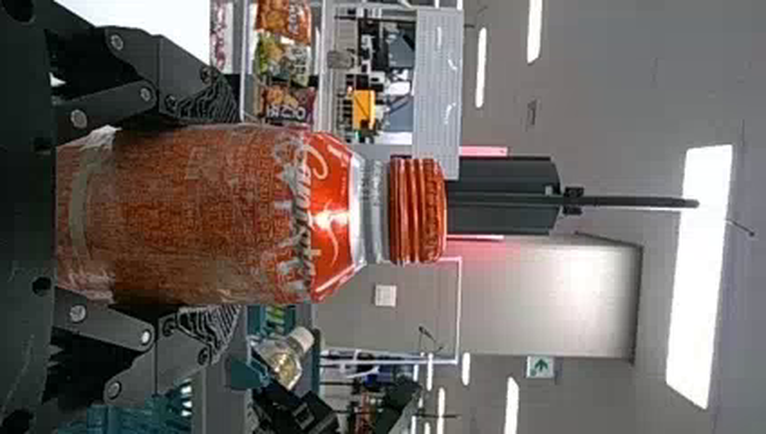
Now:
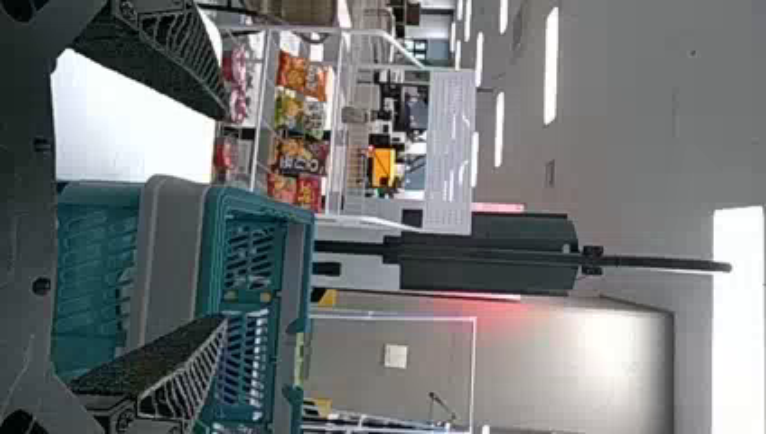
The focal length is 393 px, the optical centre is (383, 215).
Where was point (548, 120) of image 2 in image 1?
[531, 58]
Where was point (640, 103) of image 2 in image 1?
[624, 41]
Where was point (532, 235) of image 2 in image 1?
[516, 178]
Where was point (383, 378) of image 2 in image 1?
[375, 316]
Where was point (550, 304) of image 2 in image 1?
[530, 243]
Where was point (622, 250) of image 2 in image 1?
[600, 190]
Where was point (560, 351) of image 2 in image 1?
[539, 285]
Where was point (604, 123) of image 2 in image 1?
[587, 62]
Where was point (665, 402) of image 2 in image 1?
[630, 325]
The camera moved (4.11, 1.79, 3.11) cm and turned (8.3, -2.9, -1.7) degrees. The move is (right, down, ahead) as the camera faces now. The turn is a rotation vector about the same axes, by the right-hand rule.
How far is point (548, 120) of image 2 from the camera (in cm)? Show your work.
Same point in image 1: (531, 58)
Lens distortion: small
With the camera's turn undone = (531, 58) rotated by (-8.3, 2.9, 1.7) degrees = (551, 123)
Shift in x = 551 − 548 = 3 px, too small to triangulate
Depth ≈ 430.1 cm
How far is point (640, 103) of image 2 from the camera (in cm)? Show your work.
Same point in image 1: (624, 41)
Lens distortion: small
With the camera's turn undone = (624, 41) rotated by (-8.3, 2.9, 1.7) degrees = (643, 108)
Shift in y = 108 − 103 = 5 px, too small to triangulate
Depth ≈ 266.8 cm
